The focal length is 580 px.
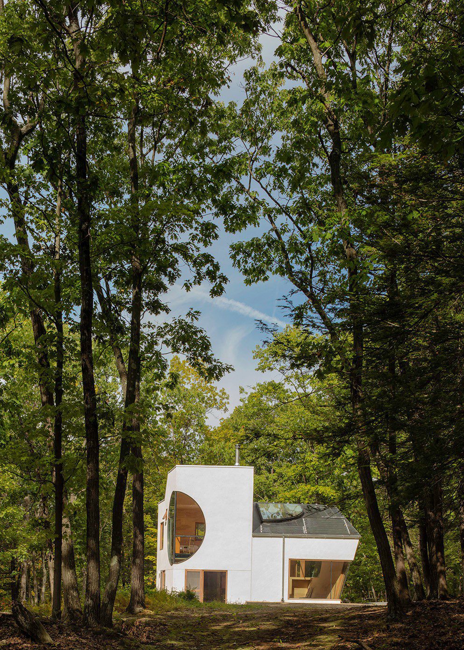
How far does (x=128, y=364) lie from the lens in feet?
41.5

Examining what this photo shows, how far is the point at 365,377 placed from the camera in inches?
362

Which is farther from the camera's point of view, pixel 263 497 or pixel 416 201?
pixel 263 497

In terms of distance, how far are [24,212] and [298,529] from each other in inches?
732

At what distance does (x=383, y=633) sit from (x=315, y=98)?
31.3 feet

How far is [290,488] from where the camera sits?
34.0m

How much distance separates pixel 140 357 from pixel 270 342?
13.3ft

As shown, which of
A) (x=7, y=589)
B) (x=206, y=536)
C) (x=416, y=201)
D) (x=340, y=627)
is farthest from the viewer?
(x=7, y=589)

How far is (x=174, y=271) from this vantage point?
51.4 feet

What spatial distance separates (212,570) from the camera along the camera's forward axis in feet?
76.6

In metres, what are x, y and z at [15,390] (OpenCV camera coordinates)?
(-7.47, 2.24, 20.09)

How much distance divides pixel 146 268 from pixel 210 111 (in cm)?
428

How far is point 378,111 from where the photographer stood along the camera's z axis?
38.4 feet

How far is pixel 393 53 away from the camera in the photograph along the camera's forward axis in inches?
497

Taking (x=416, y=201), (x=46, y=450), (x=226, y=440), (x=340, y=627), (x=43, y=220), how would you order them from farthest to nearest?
1. (x=226, y=440)
2. (x=46, y=450)
3. (x=43, y=220)
4. (x=340, y=627)
5. (x=416, y=201)

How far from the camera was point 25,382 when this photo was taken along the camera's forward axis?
52.4ft

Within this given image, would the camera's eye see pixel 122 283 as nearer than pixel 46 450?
Yes

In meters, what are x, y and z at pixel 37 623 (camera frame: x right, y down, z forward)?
(-2.43, 3.73, 7.32)

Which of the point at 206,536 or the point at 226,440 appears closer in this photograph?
the point at 206,536

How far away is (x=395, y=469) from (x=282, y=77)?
9.52 metres

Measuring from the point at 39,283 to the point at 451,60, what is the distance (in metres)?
8.88

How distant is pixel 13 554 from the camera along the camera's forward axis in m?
25.1

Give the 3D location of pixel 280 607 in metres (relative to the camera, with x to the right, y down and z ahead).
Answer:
(1.51, 8.75, 18.09)
